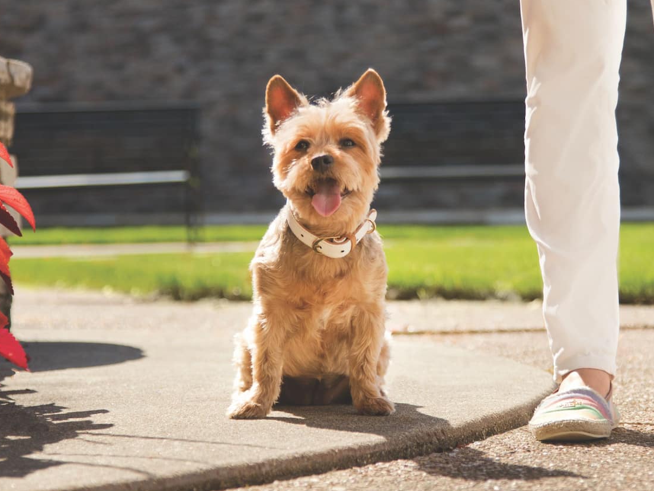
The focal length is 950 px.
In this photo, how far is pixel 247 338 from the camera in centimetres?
321

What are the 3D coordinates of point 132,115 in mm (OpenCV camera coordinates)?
(-2209, -1476, 10806)

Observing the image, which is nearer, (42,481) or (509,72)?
(42,481)

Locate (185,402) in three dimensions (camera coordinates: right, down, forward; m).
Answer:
(-0.46, 0.51, 3.11)

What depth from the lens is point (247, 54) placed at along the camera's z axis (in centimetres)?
1449

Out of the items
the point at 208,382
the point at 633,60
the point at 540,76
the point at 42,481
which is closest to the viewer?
the point at 42,481

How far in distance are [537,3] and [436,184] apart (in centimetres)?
814

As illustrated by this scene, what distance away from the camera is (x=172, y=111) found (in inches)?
415

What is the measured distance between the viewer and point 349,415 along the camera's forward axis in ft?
9.90

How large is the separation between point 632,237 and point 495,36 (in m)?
5.54

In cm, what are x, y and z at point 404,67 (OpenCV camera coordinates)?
(117, -266, 1423)

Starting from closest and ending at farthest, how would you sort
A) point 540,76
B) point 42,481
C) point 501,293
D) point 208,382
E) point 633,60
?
point 42,481 < point 540,76 < point 208,382 < point 501,293 < point 633,60

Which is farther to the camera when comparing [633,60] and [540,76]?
[633,60]

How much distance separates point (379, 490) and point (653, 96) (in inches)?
500

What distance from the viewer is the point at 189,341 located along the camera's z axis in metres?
4.61

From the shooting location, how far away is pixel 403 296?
6342mm

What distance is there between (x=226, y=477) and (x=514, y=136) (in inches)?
404

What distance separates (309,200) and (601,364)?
41.0 inches

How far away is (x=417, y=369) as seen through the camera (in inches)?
149

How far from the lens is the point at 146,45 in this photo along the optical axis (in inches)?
579

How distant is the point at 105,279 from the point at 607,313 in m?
4.95

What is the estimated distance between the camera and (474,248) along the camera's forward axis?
8679 mm

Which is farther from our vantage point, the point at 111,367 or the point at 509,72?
the point at 509,72
